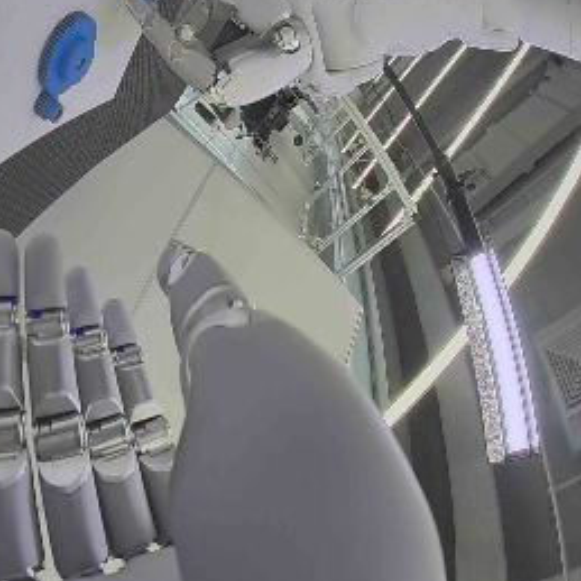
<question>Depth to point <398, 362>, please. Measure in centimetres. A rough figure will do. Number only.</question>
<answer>287</answer>
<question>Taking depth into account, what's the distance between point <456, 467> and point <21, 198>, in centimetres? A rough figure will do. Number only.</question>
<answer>258</answer>
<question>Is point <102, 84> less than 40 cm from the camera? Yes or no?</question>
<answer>Yes</answer>
